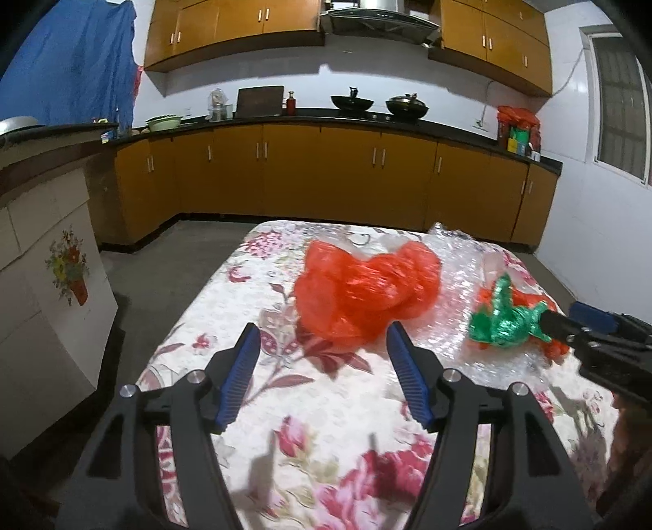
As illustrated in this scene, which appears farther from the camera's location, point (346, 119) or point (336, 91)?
point (336, 91)

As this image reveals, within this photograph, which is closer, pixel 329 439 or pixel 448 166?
pixel 329 439

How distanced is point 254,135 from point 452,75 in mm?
1756

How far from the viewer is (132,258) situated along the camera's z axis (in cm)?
131.2

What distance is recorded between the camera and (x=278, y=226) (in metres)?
0.465

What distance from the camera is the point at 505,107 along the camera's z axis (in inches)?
56.99

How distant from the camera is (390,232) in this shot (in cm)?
46.6

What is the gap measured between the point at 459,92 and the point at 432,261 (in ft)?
7.430

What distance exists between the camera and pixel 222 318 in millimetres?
253

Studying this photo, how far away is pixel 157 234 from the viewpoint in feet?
5.276

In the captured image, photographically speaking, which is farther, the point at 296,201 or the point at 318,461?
the point at 296,201

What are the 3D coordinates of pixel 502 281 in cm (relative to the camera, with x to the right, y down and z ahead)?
(17.3, 1.5, 19.8)

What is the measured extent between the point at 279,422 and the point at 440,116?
2306mm

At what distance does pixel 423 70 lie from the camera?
1498mm

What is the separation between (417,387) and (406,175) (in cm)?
163.2

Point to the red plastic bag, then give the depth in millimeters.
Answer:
[367, 292], 210 millimeters

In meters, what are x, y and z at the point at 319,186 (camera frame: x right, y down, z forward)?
(-0.031, -0.525, 1.594)

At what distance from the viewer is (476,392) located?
0.061 m
